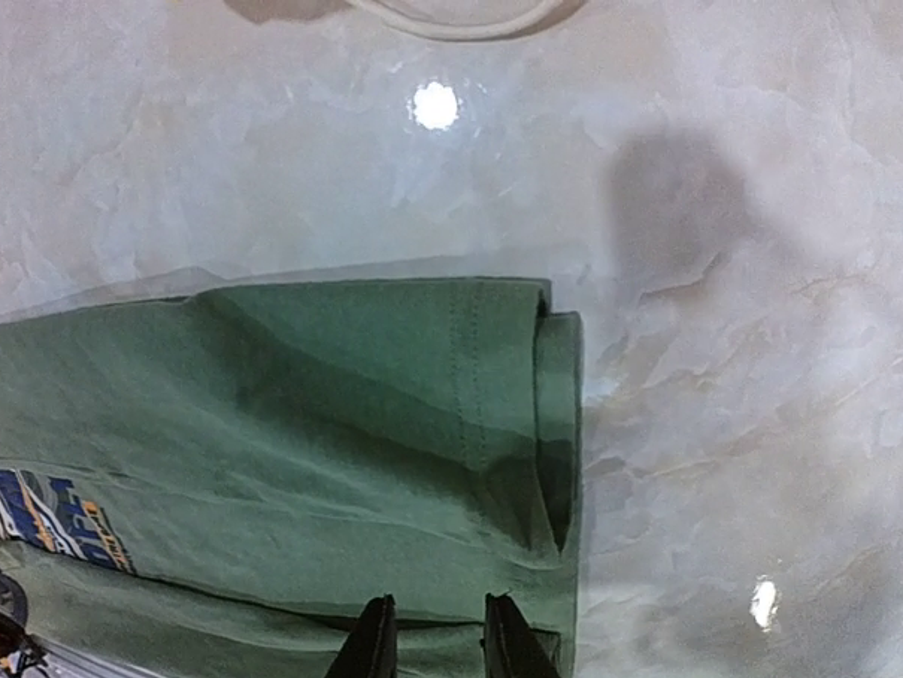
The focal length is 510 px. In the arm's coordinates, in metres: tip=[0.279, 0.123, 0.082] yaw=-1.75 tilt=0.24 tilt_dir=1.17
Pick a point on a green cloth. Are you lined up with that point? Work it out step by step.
Green cloth: at (300, 448)
Going straight down, the gripper lands at: (486, 456)
Error right in the picture ~ -0.059 m
Error up in the picture ~ -0.001 m
Picture right, in the arm's axes = (cos(yaw), sin(yaw)) = (cos(-1.75), sin(-1.75)) = (-0.178, -0.984)
Picture up, in the arm's axes = (-sin(yaw), cos(yaw)) = (0.984, -0.178)
Move = error right * picture right + error up * picture up = -0.059 * (-0.178, -0.984) + (-0.001) * (0.984, -0.178) = (0.010, 0.058) m
Target = tip + move = (0.279, 0.123) + (0.010, 0.058) = (0.289, 0.181) m
Distance to move = sqrt(0.010**2 + 0.058**2) = 0.059 m
Lined up (within 0.02 m)? 0.059 >= 0.02, so no
